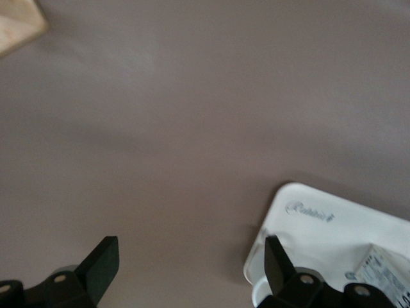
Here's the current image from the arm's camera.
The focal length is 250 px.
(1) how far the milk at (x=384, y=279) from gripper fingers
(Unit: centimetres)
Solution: 40.7 centimeters.
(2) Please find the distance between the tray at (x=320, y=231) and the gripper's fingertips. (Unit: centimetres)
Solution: 37.3 centimeters.
